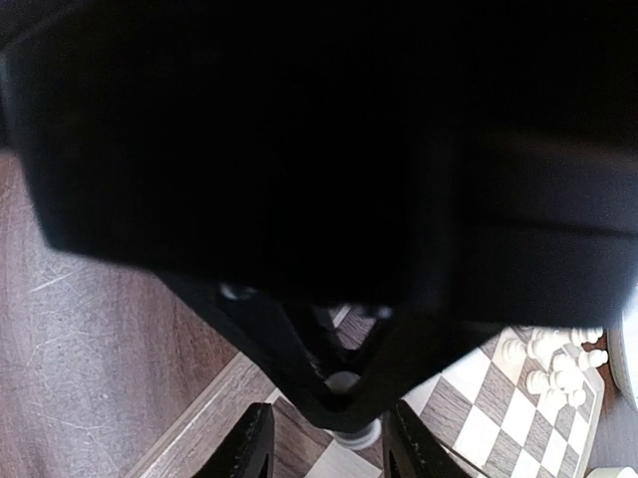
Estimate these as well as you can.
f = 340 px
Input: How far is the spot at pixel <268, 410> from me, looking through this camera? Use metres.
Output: 0.103 m
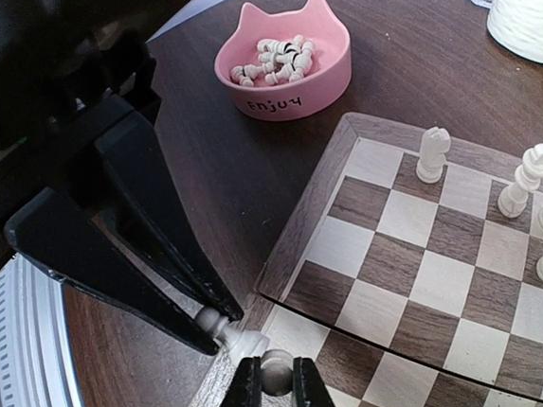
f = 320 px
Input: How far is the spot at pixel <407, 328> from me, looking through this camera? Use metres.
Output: 0.145 m
